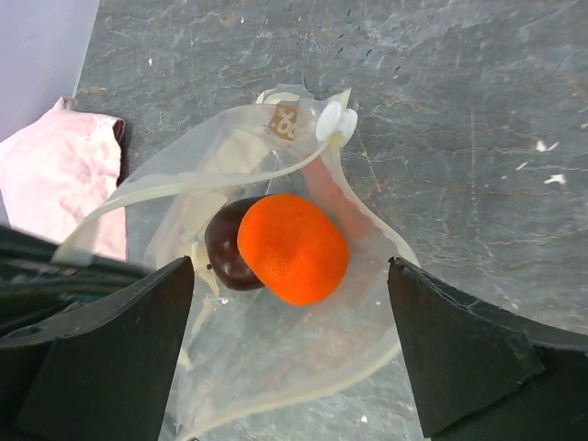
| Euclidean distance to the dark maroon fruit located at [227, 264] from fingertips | 123 mm |
